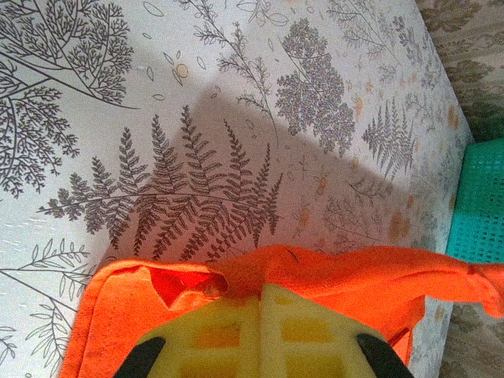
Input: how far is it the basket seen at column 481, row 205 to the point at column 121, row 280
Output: My estimate is 0.665 m.
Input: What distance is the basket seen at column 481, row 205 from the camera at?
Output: Roughly 0.588 m from the viewpoint.
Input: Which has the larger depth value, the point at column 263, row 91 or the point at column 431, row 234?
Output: The point at column 431, row 234 is more distant.
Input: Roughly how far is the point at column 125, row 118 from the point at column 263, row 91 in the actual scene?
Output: Straight line: 0.101 m.
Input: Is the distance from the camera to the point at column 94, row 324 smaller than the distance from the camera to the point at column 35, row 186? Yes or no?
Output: No.
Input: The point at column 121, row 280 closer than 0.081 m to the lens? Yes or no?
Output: No.
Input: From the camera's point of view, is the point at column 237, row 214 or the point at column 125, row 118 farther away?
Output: The point at column 237, row 214 is the farther one.
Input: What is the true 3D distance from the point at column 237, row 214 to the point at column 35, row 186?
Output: About 0.119 m.
